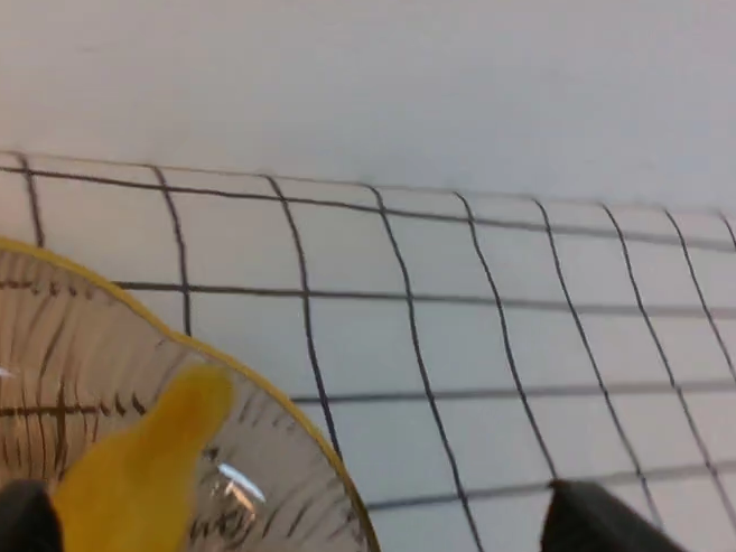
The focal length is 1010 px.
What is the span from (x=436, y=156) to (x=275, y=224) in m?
0.076

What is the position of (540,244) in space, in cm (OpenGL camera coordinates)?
(8.2, 1.5, -49.2)

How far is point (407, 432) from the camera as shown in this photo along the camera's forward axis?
37.5cm

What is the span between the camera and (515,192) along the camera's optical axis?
47.3 centimetres

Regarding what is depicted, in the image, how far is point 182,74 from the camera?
1.037 ft

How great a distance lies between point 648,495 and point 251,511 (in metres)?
0.220

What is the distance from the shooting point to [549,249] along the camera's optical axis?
0.495m

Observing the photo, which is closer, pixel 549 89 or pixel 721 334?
pixel 549 89

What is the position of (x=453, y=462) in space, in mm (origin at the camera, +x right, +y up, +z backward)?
(32, -71, -383)

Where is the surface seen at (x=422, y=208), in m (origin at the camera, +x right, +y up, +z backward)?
(0.024, 0.029, -0.446)

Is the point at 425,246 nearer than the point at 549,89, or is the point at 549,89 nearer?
the point at 549,89

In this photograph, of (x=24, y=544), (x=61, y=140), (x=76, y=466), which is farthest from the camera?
(x=61, y=140)

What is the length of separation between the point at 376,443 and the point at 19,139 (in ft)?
0.533

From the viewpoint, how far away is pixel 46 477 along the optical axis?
0.273 m

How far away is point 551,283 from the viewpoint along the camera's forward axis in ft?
1.579

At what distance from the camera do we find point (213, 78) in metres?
0.322

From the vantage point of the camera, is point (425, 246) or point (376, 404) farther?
point (425, 246)

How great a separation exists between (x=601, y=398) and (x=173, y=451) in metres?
0.250

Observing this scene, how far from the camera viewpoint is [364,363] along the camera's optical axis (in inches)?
14.96

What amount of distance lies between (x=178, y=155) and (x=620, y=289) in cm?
25.3

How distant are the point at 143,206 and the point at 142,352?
0.292ft

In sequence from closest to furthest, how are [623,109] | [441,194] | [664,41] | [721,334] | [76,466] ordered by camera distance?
[76,466] < [664,41] < [623,109] < [441,194] < [721,334]

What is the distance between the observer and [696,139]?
1.522 feet
